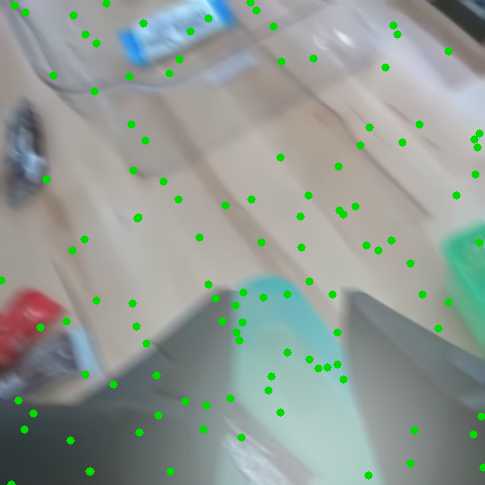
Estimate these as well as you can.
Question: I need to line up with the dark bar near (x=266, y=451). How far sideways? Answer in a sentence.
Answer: Compared with the fingertips, the dark bar near (x=266, y=451) sits off to the side by 0.7 cm to the left.

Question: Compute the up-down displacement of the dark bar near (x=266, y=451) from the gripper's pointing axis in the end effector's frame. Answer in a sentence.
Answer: The up/down offset of the dark bar near (x=266, y=451) from the tool axis, in the tool frame, is 13.3 cm down.

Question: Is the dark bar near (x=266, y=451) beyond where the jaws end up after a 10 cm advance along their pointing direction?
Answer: No.

